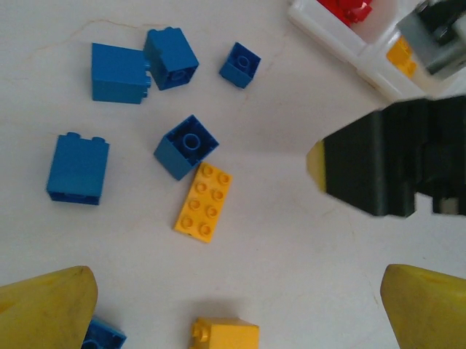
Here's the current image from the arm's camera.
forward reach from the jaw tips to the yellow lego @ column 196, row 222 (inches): 4.8
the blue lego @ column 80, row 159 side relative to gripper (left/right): left
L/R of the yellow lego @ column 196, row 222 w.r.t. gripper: left
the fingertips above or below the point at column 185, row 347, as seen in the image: above
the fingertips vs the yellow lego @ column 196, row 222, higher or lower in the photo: lower
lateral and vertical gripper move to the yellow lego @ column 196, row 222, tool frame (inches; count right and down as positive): [-1.3, 2.5]
